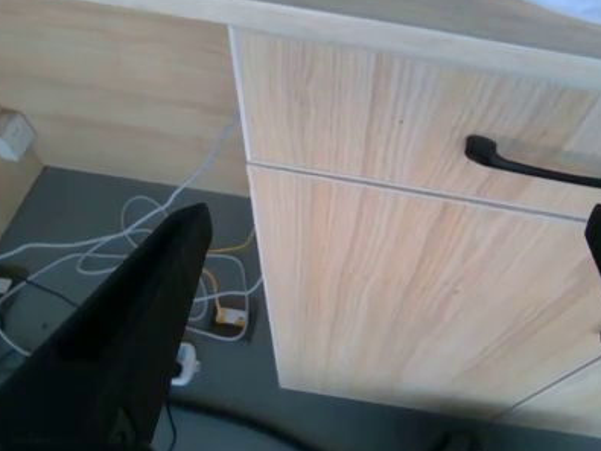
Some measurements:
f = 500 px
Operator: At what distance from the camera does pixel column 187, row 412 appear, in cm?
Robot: Approximately 102.7 cm
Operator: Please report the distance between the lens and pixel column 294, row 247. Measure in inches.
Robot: Approximately 20.3 in
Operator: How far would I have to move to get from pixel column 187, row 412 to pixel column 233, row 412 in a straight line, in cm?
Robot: Approximately 8.7 cm
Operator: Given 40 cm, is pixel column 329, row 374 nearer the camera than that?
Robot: No
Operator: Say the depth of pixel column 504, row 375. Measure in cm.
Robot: Approximately 74.1 cm
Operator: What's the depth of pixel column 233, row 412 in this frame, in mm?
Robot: Approximately 1024 mm
